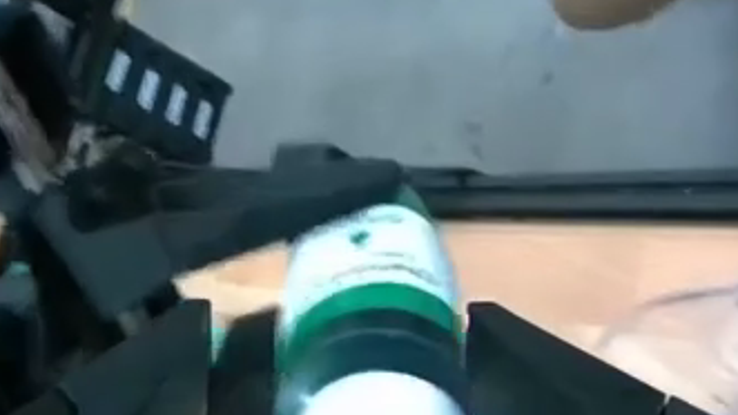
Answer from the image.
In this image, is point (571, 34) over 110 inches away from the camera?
No
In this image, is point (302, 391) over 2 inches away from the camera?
Yes
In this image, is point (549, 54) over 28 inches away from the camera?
Yes
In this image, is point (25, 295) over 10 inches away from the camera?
No
